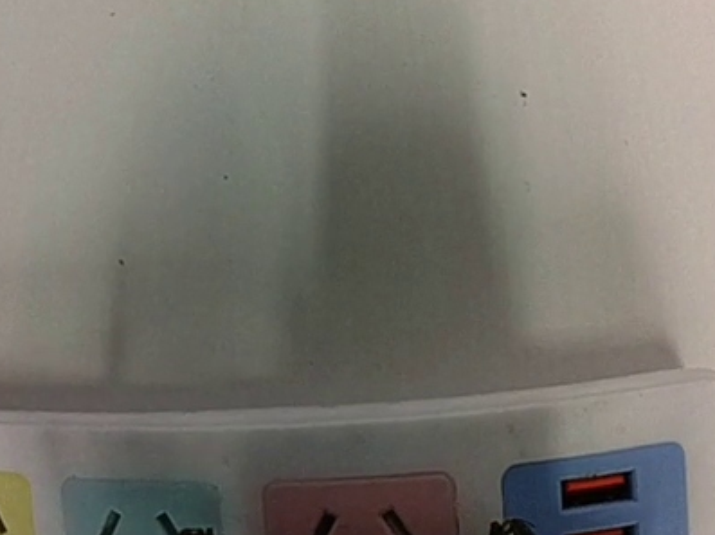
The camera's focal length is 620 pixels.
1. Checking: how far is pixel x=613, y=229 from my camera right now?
12.9 cm
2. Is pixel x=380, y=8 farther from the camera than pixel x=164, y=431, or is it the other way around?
pixel x=380, y=8
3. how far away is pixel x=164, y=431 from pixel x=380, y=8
11.0 cm
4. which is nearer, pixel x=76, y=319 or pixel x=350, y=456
pixel x=350, y=456
